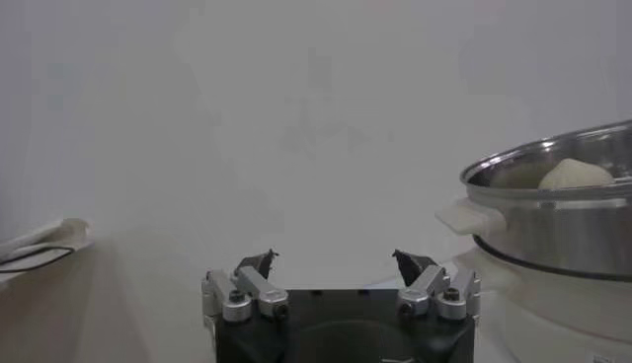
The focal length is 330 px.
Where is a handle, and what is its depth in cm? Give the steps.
Location: (470, 218)
Endpoints: (435, 214), (504, 219)
Apparent span = √((504 − 435)² + (219 − 214)²) = 69 px
Physical span ≈ 7.2 cm
Depth = focal length × physical span / apparent span = 330 × 7.2 / 69 = 34.4 cm
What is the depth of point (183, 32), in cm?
57.2
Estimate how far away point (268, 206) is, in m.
0.64
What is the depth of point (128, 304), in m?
0.67
